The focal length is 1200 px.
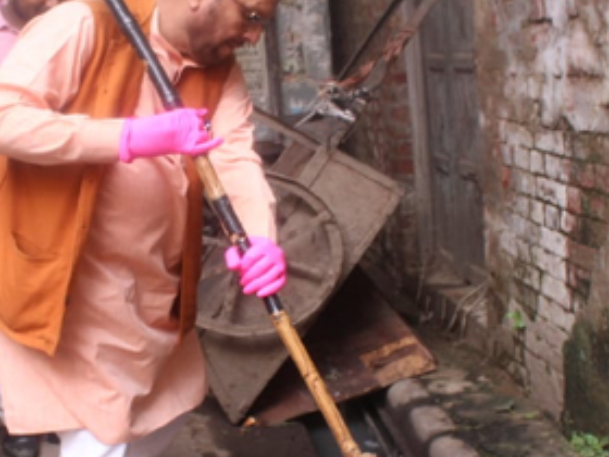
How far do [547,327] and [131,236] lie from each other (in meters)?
1.83

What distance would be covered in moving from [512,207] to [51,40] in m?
2.25

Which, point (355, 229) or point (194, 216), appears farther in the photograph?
point (355, 229)

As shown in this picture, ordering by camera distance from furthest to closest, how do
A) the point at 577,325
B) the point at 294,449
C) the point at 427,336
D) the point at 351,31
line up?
the point at 351,31
the point at 427,336
the point at 294,449
the point at 577,325

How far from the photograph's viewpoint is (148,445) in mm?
3430

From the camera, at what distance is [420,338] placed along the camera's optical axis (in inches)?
216

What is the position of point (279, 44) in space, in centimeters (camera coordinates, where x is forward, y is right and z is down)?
(743, -16, -113)

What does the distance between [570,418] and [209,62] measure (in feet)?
5.95

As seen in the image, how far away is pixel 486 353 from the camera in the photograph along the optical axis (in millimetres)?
5000

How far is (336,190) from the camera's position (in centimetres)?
490

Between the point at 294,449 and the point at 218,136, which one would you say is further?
the point at 294,449

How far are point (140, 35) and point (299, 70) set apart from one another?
15.4 feet

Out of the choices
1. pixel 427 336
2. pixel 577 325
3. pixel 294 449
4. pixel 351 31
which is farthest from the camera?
pixel 351 31

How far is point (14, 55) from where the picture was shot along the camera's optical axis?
2.78 m

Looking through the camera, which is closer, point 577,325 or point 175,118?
point 175,118

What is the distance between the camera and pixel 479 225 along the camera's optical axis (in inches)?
223

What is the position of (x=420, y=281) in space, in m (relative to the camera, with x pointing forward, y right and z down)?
(6.10, 0.58, 0.27)

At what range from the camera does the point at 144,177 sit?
2.95 m

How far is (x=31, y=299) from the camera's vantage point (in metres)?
2.83

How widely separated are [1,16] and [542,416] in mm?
2471

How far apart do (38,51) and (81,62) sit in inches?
4.4

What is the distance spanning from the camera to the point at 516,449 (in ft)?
13.1

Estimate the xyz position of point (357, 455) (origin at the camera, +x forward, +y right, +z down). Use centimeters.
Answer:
(269, 12, 51)
